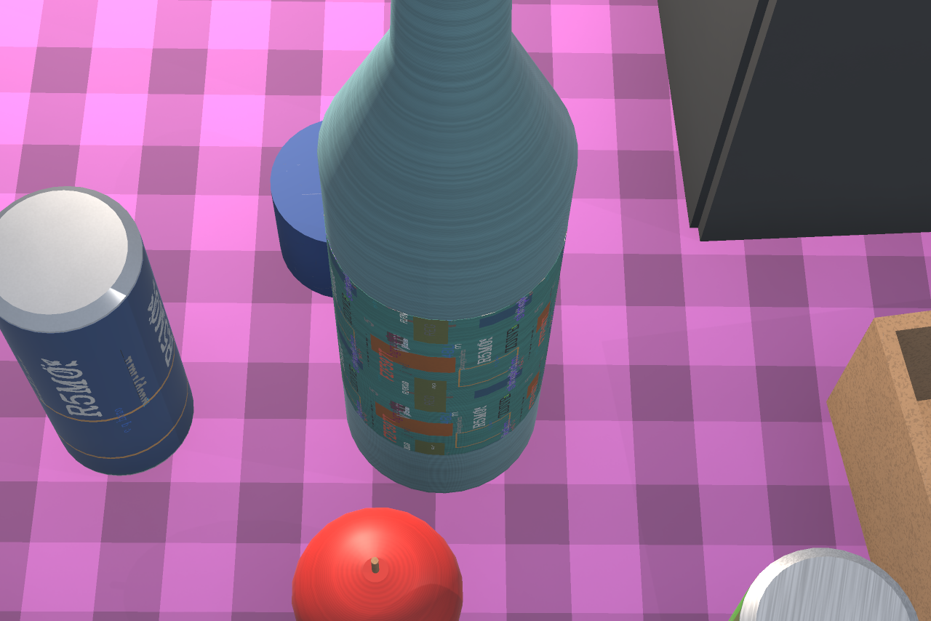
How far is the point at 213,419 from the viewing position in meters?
0.62

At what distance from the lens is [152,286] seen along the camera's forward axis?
0.52m

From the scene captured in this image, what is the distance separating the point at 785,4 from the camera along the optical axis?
0.52 meters

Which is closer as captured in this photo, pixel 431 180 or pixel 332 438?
pixel 431 180

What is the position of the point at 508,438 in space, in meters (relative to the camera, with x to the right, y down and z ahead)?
(0.016, 0.047, 0.582)

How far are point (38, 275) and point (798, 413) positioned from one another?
11.87 inches

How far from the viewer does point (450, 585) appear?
546 mm

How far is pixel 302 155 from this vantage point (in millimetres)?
621

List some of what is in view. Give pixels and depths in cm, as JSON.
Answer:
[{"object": "can", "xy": [92, 329], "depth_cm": 49.7}]

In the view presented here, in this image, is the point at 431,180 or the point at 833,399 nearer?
the point at 431,180

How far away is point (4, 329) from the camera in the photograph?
50.5cm

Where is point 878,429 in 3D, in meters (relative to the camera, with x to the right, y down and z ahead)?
(0.150, 0.043, 0.572)

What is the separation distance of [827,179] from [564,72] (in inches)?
5.36

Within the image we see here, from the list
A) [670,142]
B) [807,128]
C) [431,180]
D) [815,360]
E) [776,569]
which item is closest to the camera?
[431,180]

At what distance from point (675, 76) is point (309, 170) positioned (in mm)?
171

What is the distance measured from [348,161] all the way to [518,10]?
11.65 inches

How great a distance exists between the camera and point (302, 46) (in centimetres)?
70.1

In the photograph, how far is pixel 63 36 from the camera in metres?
0.70
